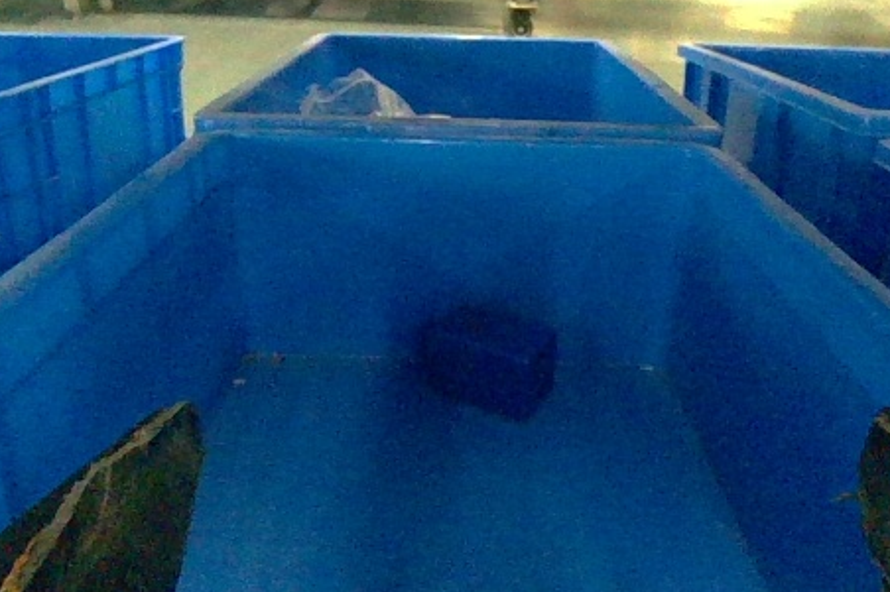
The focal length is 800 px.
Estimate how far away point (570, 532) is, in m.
0.40
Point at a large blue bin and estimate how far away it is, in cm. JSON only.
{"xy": [625, 97], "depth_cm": 75.8}
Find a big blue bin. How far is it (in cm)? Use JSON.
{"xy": [646, 549], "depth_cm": 38.6}
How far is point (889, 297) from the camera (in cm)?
28.4
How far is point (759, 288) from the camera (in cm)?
38.1
